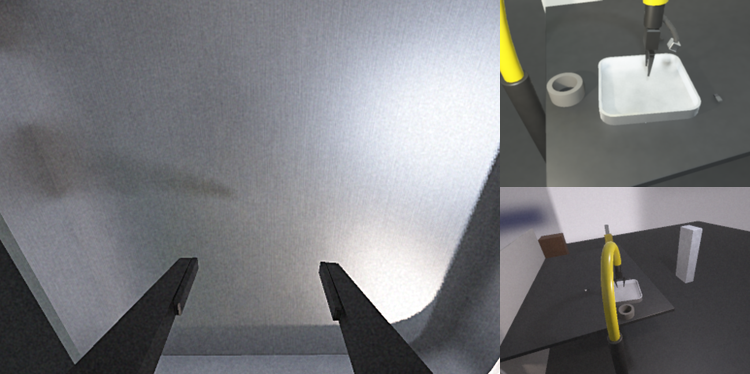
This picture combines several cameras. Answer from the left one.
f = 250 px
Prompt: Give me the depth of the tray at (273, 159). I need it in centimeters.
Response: 13.6

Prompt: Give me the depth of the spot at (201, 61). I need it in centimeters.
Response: 12.0

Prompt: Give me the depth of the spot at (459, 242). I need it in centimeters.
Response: 15.1

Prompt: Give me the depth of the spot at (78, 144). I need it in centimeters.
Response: 13.9

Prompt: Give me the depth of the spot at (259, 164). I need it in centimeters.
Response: 13.7

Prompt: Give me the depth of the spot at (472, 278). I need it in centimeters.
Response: 16.1

